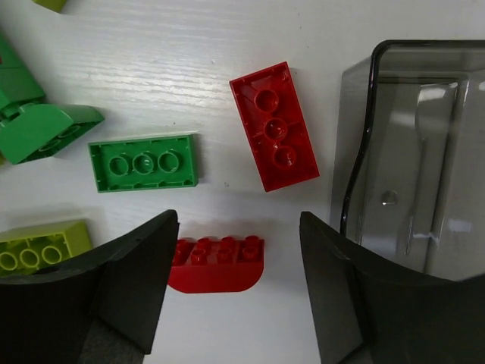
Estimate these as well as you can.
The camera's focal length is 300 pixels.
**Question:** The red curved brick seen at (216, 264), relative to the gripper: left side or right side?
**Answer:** left

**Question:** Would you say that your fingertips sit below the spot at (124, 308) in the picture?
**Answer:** no

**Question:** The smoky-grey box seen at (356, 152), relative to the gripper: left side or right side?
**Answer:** right

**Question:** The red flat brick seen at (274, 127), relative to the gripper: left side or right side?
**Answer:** right

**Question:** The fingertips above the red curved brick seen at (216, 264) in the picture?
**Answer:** yes

